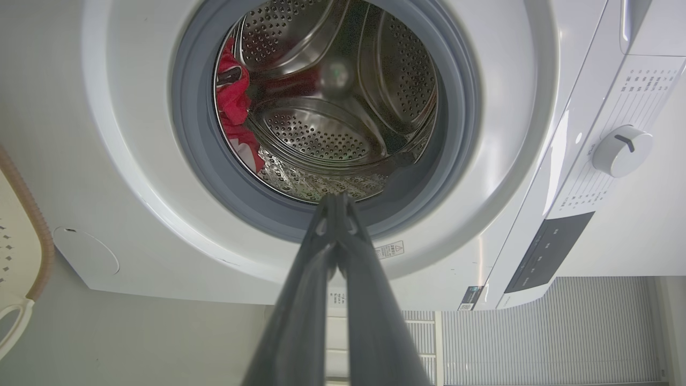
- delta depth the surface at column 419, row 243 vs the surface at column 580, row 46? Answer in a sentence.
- Relative to the camera, the surface at column 419, row 243 is deeper than the surface at column 580, row 46 by 154mm.
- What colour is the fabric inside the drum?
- The fabric is mostly red.
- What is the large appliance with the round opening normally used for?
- It is normally used for washing clothes and other laundry.
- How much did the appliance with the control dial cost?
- The photo doesn't show its price, so I can't tell.
